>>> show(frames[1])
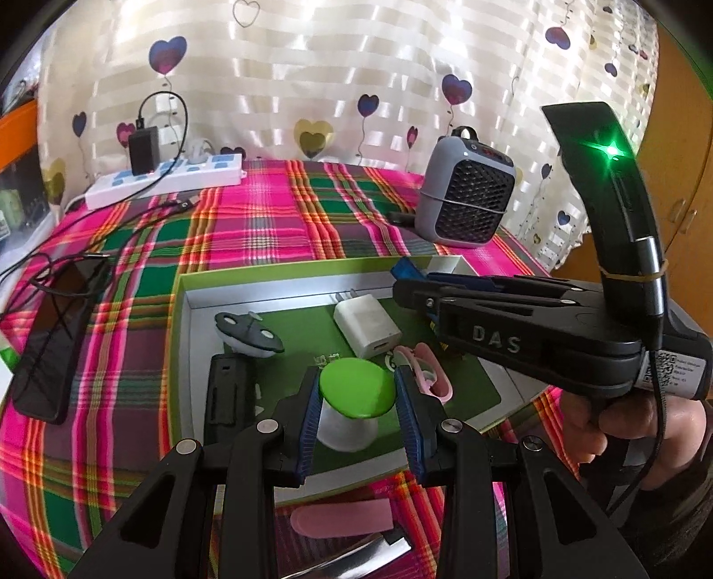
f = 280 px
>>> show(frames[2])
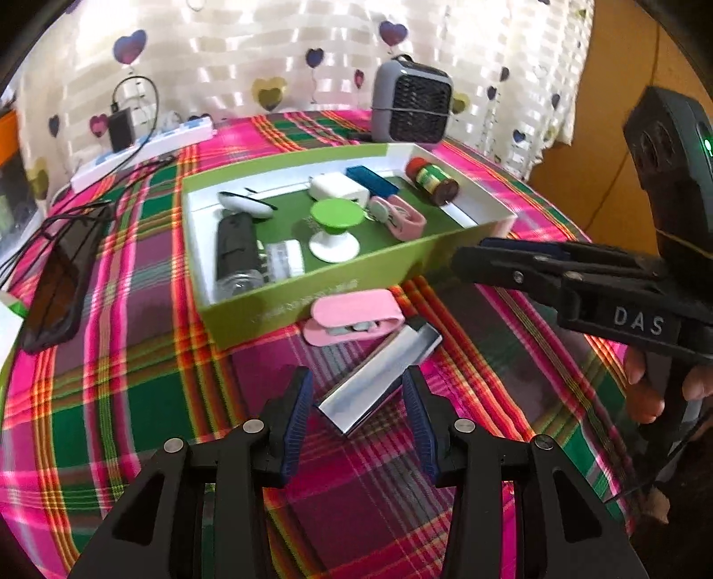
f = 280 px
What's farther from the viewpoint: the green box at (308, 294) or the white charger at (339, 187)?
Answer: white charger
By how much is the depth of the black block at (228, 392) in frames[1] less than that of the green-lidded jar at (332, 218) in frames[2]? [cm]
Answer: 3.1
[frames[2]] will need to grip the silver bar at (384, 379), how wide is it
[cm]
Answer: 1.9
